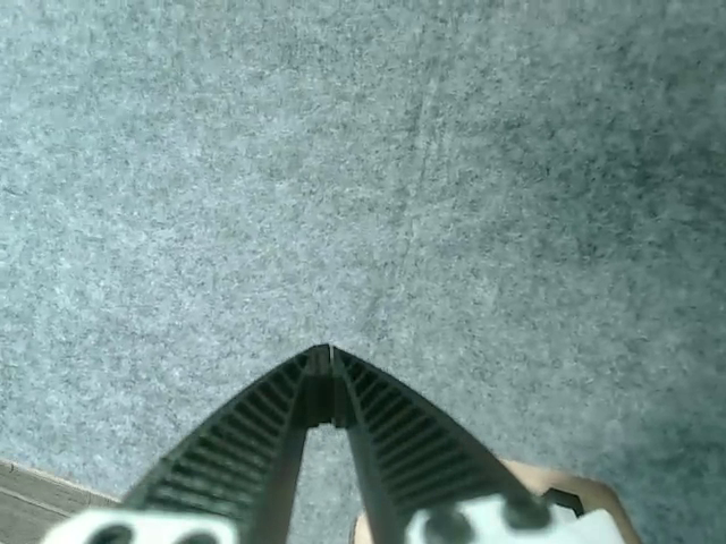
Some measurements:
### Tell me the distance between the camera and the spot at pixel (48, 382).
292 millimetres

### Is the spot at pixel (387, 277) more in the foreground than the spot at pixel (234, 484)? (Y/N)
N

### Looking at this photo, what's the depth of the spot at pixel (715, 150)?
213 millimetres

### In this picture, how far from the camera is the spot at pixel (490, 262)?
236 millimetres

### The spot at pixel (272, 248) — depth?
256 millimetres

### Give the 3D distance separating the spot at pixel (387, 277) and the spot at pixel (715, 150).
148 millimetres

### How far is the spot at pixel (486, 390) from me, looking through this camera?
241 millimetres

